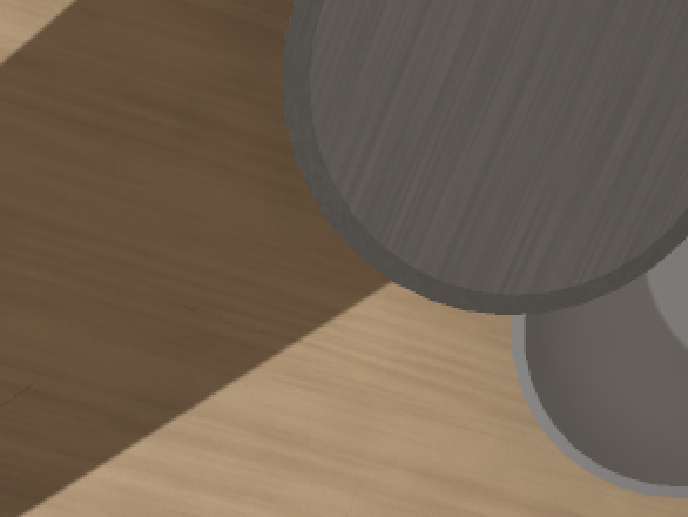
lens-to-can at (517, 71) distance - 16.0 centimeters.
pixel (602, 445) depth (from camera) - 28.1 centimeters.
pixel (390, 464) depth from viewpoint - 30.0 centimeters.
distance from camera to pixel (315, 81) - 16.1 centimeters.
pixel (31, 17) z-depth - 28.1 centimeters.
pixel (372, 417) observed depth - 29.8 centimeters.
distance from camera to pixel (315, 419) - 29.9 centimeters.
